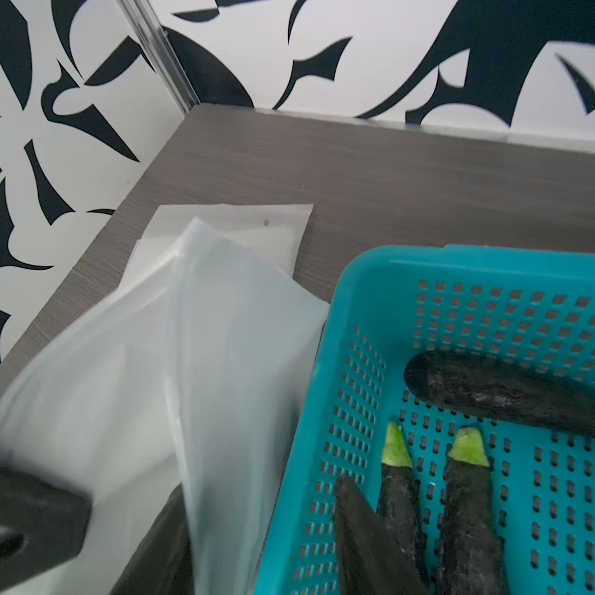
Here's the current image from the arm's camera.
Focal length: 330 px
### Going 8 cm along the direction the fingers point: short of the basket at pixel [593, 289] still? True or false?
True

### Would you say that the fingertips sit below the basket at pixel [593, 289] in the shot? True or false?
True

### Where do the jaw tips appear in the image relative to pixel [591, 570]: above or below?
Above

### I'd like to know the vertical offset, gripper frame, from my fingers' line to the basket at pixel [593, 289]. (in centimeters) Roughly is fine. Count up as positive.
+1

